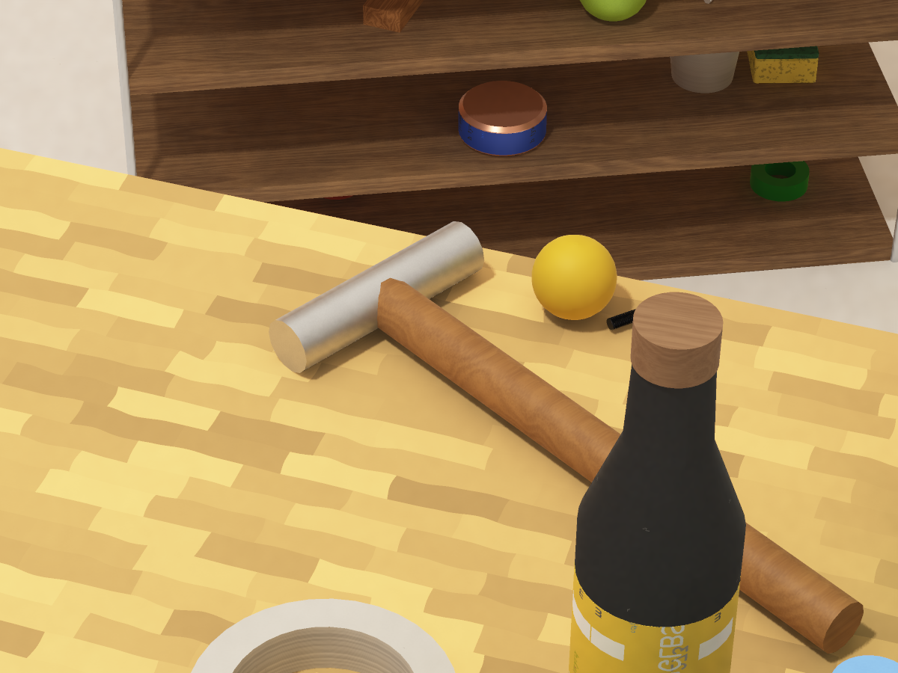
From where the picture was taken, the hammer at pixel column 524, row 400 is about 1.166 meters away.
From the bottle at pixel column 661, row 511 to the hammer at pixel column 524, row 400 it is 0.260 meters.
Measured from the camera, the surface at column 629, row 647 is 0.945 meters away.
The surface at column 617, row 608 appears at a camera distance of 0.936 meters.
